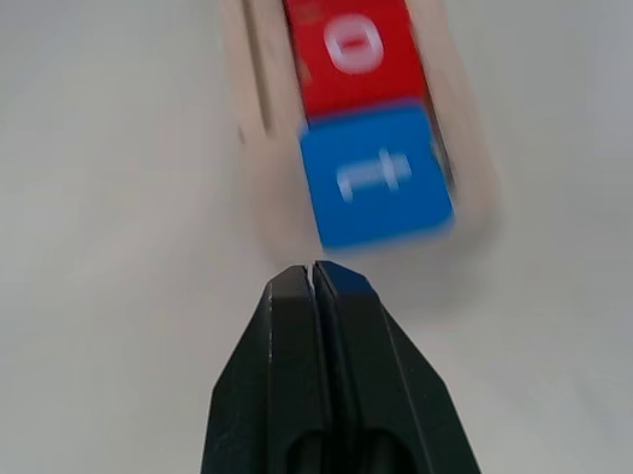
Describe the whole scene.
A dark gripper points up from the bottom of the view over a pale, plain surface. Beyond its tips is a light wood-coloured holder with a red block and a blue block in it, each marked with a pale symbol.
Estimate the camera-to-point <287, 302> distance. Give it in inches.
3.1 in
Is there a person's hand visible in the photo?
No, there is no hand in view.
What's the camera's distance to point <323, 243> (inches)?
4.6 in
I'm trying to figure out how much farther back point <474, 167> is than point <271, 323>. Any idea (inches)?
2.3 in
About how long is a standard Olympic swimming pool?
50 metres
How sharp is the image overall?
The photo is soft and blurry, especially away from the gripper.
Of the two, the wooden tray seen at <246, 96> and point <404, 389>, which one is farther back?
the wooden tray seen at <246, 96>
